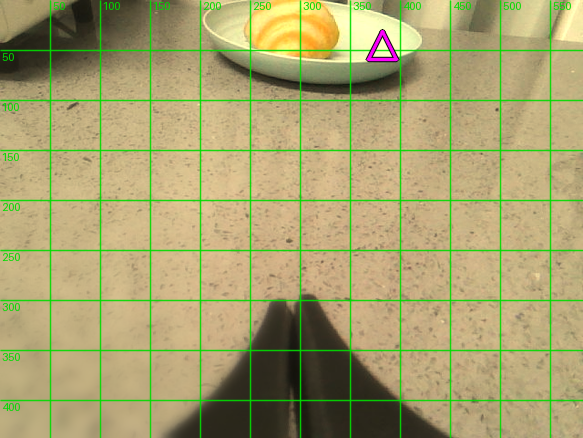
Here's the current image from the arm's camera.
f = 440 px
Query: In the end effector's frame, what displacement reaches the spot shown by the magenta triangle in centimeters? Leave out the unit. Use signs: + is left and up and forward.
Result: -9.3, 6.6, 38.0
